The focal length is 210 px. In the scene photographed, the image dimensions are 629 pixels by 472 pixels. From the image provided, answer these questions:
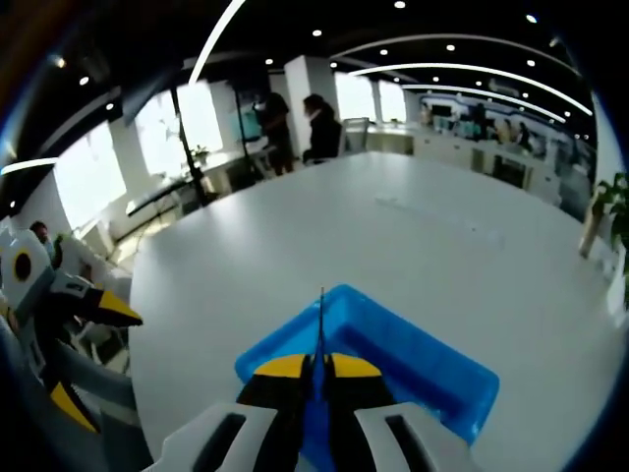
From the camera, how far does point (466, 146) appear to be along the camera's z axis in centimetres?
159.3

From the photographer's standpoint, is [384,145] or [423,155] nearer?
[423,155]

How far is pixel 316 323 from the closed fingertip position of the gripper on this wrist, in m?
0.052

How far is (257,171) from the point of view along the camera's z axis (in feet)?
7.047

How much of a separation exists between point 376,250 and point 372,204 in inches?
7.04

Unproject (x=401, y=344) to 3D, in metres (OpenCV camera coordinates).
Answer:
(0.072, 0.079, 0.154)

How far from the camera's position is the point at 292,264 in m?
0.314

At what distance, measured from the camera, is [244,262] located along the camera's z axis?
1.098ft

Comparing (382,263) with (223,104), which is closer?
(382,263)

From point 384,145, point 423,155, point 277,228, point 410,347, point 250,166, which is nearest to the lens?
point 410,347

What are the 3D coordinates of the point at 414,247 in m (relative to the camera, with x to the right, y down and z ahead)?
(0.156, -0.007, 0.309)

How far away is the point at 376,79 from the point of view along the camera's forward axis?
3.909 m

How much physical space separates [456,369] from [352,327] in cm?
11.2

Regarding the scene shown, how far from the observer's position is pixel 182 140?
62.5 centimetres

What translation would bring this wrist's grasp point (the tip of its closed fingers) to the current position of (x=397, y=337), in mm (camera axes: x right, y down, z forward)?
(64, 11, 30)

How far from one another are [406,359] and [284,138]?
8.395 ft

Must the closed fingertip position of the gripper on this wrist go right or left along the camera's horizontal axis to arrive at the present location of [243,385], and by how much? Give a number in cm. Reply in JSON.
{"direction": "left", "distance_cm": 7.6}

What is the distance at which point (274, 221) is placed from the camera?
444 mm

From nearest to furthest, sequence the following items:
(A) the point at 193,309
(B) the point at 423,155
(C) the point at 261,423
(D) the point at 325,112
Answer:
(C) the point at 261,423, (A) the point at 193,309, (D) the point at 325,112, (B) the point at 423,155

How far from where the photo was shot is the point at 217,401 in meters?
0.148

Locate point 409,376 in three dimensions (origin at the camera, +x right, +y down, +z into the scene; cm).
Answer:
(8.3, 11.2, 15.0)

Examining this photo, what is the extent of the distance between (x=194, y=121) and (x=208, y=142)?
0.552 metres

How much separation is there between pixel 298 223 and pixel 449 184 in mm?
494

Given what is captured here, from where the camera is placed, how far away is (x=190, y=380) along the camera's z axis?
16.5cm

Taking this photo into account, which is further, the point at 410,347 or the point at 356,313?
the point at 356,313

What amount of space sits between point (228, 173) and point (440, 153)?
2.663 metres

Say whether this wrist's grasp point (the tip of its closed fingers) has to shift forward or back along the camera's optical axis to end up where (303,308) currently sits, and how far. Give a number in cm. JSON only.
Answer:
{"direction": "forward", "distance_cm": 11.7}
